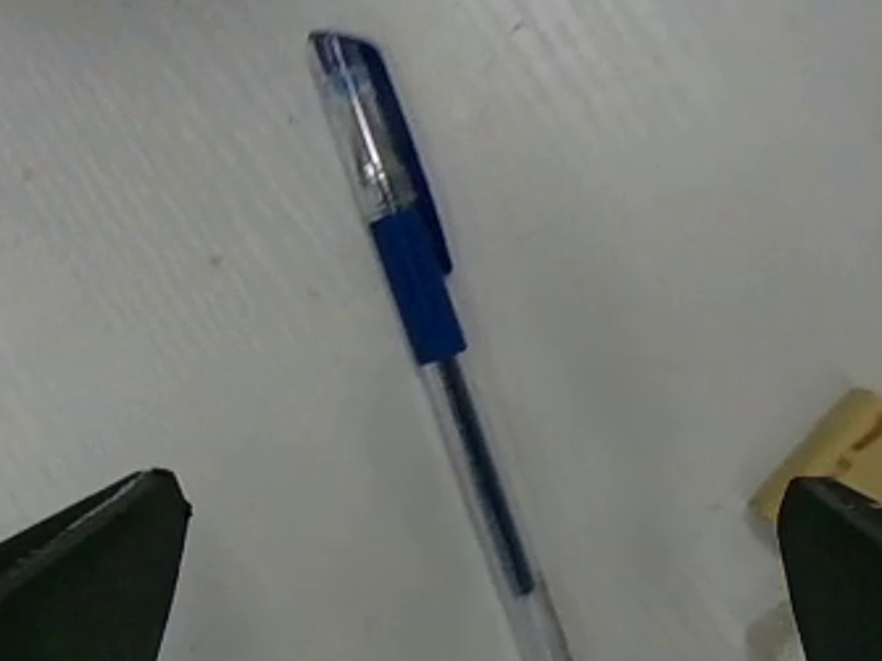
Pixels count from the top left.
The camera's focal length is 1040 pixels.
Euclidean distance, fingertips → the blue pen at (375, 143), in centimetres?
8.1
